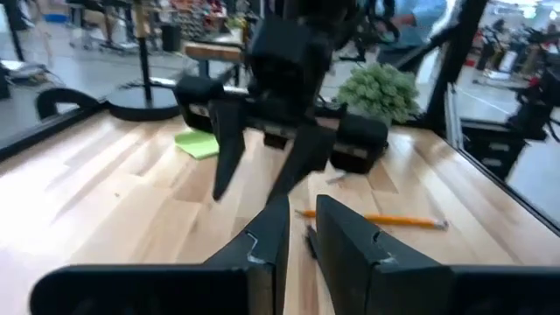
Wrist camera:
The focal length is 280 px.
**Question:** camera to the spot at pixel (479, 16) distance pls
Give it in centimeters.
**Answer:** 57.7 cm

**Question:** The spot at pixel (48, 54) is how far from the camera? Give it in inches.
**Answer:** 156.1 in

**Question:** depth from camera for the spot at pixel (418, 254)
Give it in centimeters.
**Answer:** 6.3 cm

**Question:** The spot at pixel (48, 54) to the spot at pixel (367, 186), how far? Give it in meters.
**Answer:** 5.162 m

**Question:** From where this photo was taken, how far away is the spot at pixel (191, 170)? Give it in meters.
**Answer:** 0.411 m

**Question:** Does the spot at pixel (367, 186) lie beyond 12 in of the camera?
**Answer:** Yes

